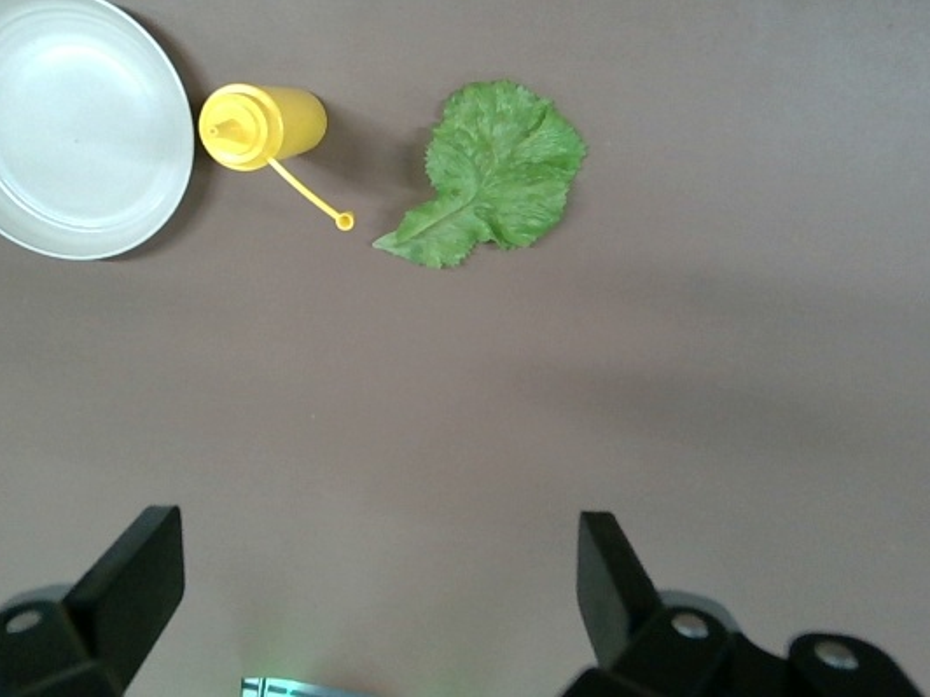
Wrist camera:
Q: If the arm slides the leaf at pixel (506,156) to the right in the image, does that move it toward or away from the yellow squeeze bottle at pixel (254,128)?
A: Away from.
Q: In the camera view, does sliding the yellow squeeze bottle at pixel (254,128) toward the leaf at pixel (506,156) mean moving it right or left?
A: Right.
